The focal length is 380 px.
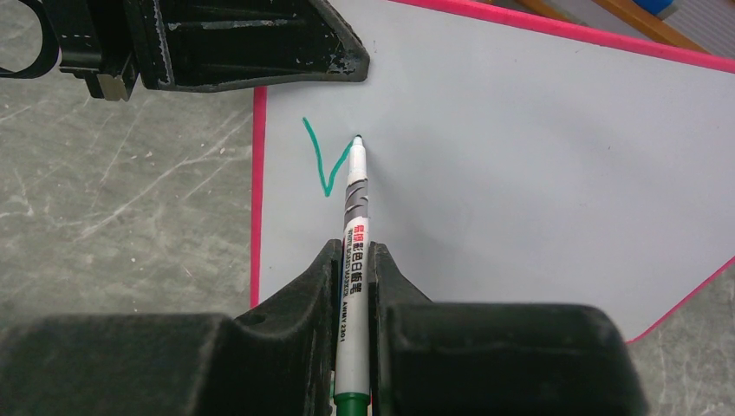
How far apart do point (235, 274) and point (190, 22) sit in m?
0.271

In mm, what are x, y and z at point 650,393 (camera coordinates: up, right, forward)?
(-223, 329, 443)

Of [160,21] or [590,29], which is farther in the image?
[590,29]

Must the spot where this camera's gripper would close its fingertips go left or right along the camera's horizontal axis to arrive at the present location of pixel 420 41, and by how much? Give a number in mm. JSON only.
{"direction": "right", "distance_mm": 27}

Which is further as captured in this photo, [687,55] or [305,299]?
[687,55]

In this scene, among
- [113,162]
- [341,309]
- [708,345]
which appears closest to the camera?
[341,309]

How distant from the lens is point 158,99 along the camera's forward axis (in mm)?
381

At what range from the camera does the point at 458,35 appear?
0.175 meters

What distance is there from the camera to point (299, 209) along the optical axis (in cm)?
22.9

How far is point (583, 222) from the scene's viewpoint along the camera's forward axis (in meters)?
0.277

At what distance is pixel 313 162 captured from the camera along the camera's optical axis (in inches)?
8.24

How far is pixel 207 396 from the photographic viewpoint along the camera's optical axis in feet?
0.121

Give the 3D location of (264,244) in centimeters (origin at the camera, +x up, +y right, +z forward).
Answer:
(-2.5, -7.1, 24.3)

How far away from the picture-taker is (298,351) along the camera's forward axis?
0.062 meters

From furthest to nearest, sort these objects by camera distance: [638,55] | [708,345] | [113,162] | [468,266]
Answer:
[708,345] > [113,162] > [468,266] > [638,55]

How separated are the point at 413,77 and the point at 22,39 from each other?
16.34 inches

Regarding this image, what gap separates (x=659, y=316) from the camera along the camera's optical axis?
0.396 metres

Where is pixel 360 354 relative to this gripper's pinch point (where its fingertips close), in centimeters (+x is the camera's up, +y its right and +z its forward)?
(-2.4, 0.2, -4.1)

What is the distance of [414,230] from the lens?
256 mm

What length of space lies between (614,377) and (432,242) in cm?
23.6

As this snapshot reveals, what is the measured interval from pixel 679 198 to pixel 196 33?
32.8 cm

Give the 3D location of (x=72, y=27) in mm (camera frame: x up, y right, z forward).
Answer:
(52, -89, 109)

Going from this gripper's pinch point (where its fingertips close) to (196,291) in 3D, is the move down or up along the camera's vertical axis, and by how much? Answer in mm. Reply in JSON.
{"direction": "down", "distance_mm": 60}

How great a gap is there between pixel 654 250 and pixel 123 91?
1.250 ft

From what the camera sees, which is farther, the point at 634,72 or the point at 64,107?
the point at 64,107

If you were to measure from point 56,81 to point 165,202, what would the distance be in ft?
0.525

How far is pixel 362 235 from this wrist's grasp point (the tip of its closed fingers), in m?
0.010
